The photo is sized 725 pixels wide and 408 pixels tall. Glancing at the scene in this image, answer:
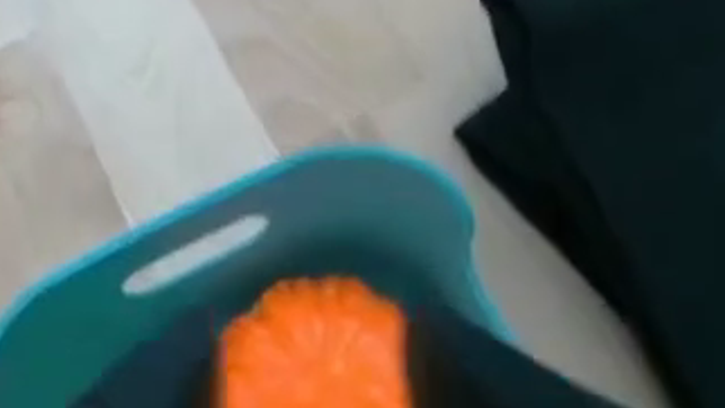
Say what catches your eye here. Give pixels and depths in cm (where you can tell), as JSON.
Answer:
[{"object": "orange ball", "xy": [318, 391], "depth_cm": 14.4}, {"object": "teal tupperware", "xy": [199, 251]}]

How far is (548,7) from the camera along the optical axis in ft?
0.597

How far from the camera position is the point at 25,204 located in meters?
0.200

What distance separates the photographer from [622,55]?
0.612ft

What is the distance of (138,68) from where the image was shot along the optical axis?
0.707 feet

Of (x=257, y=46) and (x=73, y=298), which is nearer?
(x=73, y=298)

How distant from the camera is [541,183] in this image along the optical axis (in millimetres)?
193

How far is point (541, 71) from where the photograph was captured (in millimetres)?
179

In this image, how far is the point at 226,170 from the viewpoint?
20.4 cm

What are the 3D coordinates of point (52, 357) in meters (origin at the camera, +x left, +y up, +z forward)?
(0.064, -0.032, 0.143)

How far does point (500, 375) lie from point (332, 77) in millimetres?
145

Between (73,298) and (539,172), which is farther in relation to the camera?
(539,172)

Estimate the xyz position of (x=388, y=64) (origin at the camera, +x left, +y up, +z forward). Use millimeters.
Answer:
(-7, 40, 216)

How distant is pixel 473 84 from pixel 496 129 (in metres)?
0.019

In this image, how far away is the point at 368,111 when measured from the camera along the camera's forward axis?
210mm

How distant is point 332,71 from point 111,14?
2.89 inches
